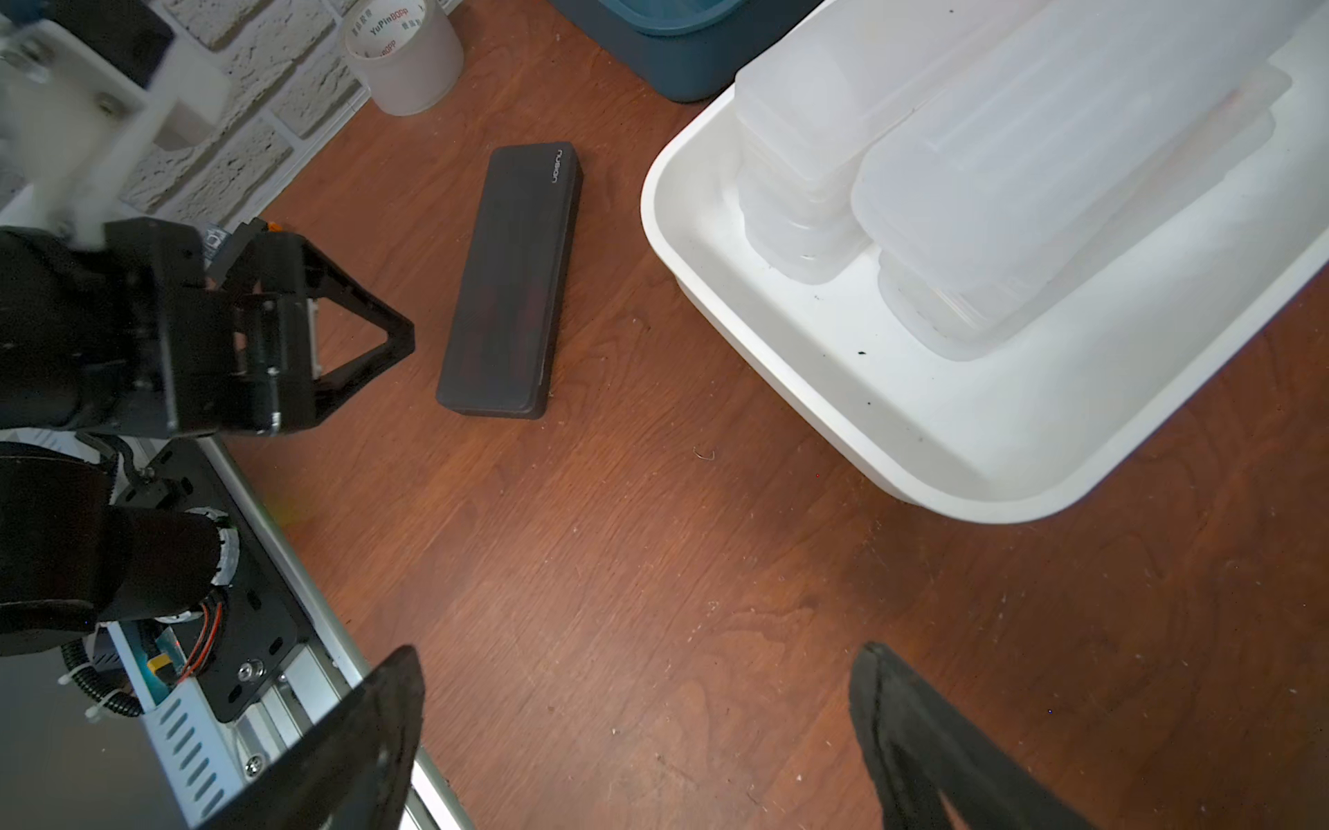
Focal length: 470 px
### If you ran np.fliplr on the photo, which side would the tape roll appear on, left or right?
Right

### Where should a robot be, right or left of the tape roll, to push it away from the side edge of the picture it's nearest?
Left

